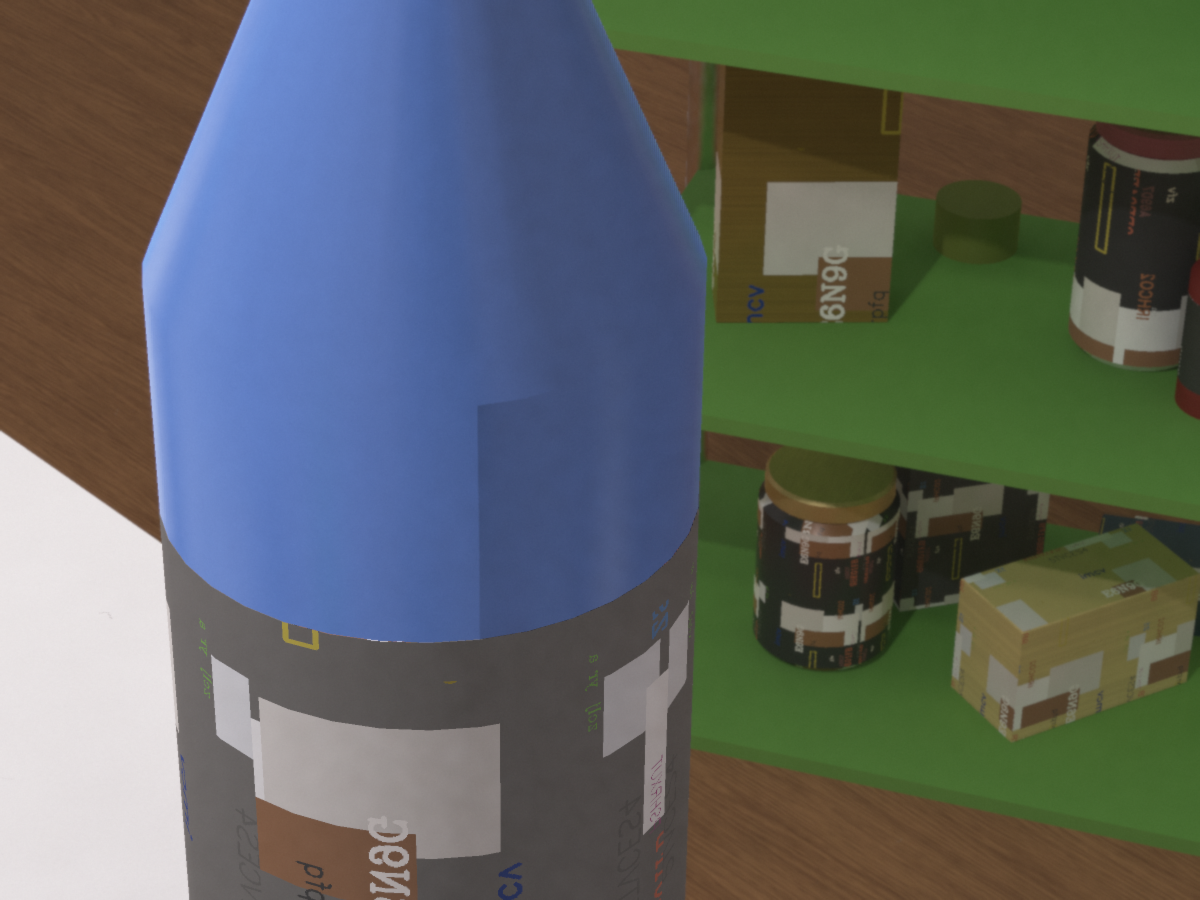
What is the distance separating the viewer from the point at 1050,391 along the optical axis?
1680mm

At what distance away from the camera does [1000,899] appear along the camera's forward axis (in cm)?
166.6

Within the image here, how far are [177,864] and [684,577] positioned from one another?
0.664ft

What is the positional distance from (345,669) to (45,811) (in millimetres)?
220

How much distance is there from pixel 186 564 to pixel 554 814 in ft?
0.200

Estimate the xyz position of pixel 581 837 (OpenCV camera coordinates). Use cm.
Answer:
(-0.3, 5.4, 42.4)

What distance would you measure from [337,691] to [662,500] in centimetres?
5.0

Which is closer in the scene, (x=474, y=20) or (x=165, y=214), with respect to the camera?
(x=474, y=20)

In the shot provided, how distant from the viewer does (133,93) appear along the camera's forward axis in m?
2.511

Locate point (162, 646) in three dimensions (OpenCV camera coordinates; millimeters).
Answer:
(-94, 42, 652)

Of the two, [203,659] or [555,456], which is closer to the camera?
[555,456]

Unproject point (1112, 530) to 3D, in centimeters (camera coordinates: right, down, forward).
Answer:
(32.1, 5.0, 190.8)

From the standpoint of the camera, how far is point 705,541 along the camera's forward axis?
1.942 meters

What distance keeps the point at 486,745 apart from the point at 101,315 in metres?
1.828

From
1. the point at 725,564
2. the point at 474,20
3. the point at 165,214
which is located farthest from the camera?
the point at 725,564

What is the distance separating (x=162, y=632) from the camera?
2.152 feet

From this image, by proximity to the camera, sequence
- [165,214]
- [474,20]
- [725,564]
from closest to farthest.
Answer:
[474,20], [165,214], [725,564]

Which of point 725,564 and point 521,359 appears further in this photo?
point 725,564

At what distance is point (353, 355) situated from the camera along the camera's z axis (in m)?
0.378

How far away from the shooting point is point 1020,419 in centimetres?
165.4

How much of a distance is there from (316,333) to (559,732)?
69 millimetres

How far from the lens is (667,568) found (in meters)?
0.415

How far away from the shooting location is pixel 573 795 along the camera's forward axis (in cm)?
41.9
